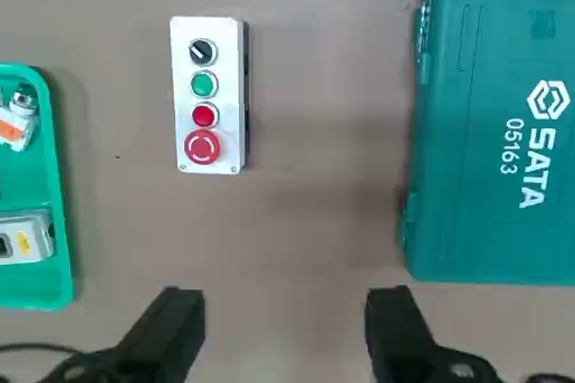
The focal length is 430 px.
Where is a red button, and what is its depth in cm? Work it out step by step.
Location: (201, 143)
Opposite edges: (184, 147), (219, 147)
Apparent size = 219 - 184 = 35 px
Real size ≈ 3.7 cm
Depth = focal length × real size / apparent size = 430 × 3.7 / 35 = 45.5 cm
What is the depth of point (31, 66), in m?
0.53
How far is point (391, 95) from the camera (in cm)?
52.7
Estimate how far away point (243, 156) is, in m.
0.51
